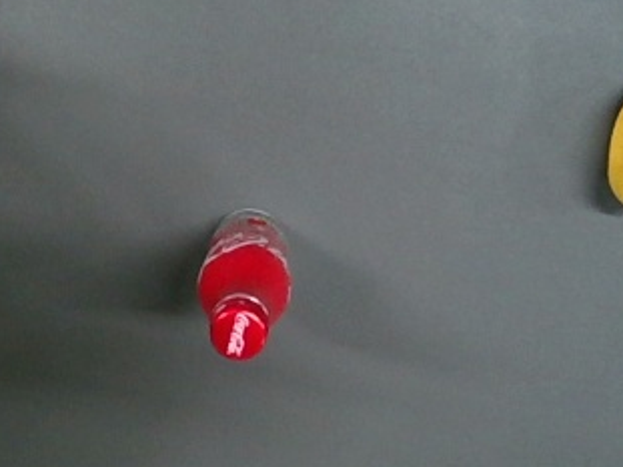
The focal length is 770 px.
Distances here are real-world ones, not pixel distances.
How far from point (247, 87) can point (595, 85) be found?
0.232 meters

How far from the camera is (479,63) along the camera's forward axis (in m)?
0.525

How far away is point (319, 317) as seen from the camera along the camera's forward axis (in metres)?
0.556

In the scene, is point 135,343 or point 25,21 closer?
point 25,21

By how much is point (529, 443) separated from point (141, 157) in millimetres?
353

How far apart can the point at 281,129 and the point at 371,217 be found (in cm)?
8.7

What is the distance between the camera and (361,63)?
20.49 inches

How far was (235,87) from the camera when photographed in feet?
1.702

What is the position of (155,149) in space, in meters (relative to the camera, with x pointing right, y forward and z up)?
(-0.108, 0.525, 0.058)

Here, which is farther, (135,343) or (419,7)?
(135,343)

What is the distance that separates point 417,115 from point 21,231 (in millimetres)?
287

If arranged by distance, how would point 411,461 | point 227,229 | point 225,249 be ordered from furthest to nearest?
1. point 411,461
2. point 227,229
3. point 225,249

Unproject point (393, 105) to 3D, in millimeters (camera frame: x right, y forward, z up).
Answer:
(54, 527, 86)

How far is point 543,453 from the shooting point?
587mm

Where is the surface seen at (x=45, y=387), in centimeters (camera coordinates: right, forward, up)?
(-19.8, 55.6, -11.5)

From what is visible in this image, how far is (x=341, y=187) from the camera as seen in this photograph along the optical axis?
53.7cm

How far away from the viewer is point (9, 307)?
542mm

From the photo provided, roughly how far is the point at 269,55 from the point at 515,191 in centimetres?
19.2

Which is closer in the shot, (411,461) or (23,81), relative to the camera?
(23,81)

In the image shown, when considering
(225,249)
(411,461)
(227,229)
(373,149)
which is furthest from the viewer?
(411,461)

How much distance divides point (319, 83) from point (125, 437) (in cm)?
29.6

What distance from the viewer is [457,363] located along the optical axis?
568 millimetres

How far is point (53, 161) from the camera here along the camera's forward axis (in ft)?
1.714
